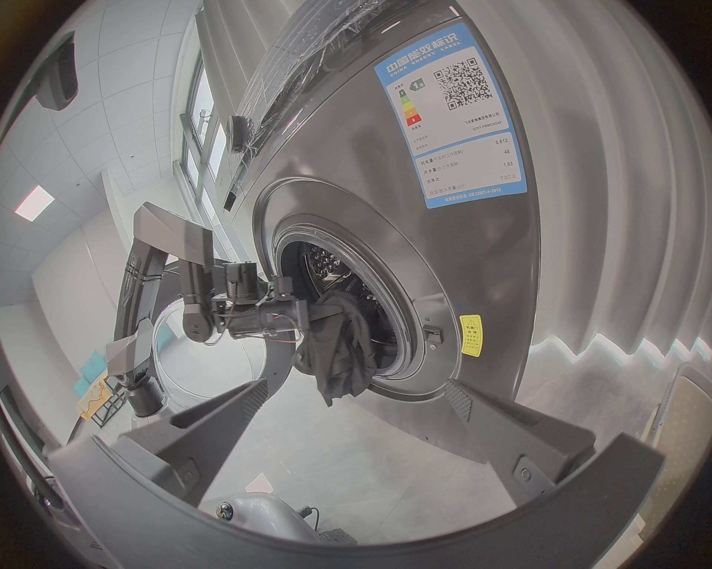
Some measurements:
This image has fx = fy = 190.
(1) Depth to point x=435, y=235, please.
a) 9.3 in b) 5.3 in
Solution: b) 5.3 in
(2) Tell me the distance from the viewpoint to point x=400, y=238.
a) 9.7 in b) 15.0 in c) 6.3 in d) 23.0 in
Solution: c) 6.3 in
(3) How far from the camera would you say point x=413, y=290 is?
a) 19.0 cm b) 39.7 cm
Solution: a) 19.0 cm
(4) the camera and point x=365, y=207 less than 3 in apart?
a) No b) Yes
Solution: a) No
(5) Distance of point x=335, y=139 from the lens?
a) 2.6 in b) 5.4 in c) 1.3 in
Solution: b) 5.4 in
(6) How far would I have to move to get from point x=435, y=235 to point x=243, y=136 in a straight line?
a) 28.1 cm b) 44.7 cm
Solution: a) 28.1 cm
